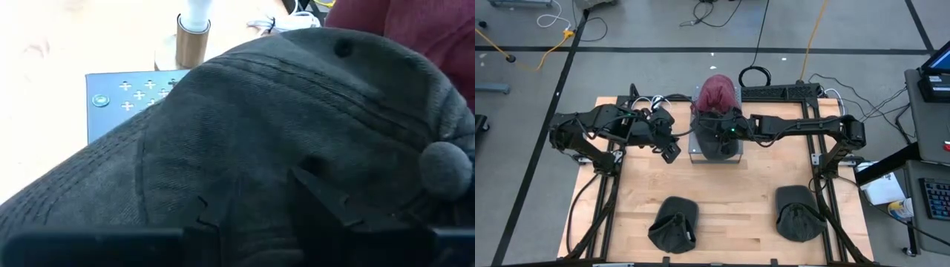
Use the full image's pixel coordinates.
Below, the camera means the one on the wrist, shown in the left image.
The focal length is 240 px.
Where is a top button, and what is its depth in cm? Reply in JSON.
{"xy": [444, 167], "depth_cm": 7.7}
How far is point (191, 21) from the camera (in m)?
0.274
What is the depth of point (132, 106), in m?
0.154
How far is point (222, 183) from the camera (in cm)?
8.4
